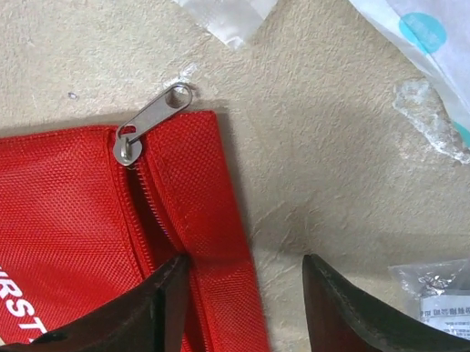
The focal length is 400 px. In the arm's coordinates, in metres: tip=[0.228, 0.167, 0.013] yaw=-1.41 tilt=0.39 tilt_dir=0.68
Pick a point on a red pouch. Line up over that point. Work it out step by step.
Red pouch: at (53, 226)
Spot straight below the gripper: (246, 256)
Offset right in the image ≈ -0.073 m
Offset up in the image ≈ 0.011 m
Image right, in the arm's axes = (cos(yaw), sin(yaw)) = (cos(-1.41), sin(-1.41)) = (0.160, -0.987)
Image up, in the arm's axes = (-sin(yaw), cos(yaw)) = (0.987, 0.160)
Move = offset right × image right + offset up × image up = -0.073 × (0.160, -0.987) + 0.011 × (0.987, 0.160) = (-0.001, 0.074) m
Target = tip + move = (0.228, 0.167) + (-0.001, 0.074) = (0.227, 0.241) m
Distance to move = √((-0.001)² + 0.074²) = 0.074 m
Already lined up (within 0.02 m)? 0.074 ≥ 0.02, so no
